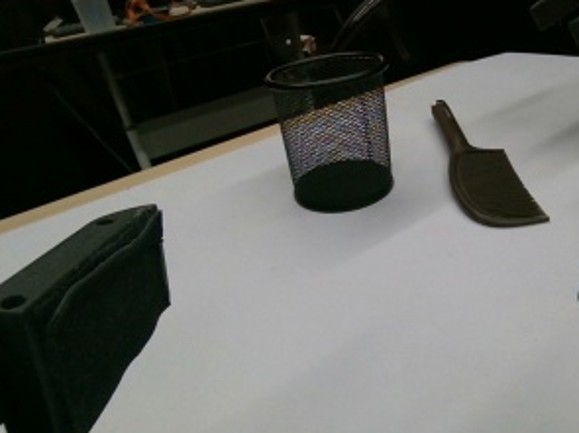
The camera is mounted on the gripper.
**Question:** Wiping the photo from its left edge toward its right edge, which gets reached sooner, the cup near (334, 132) or the comb near (485, 175)?
[1] the cup [2] the comb
**Answer:** 1

**Question:** If this shot were displayed mirrored, like a selfie preview, is the cup near (334, 132) on the left or right of the comb near (485, 175)?
[1] left [2] right
**Answer:** 2

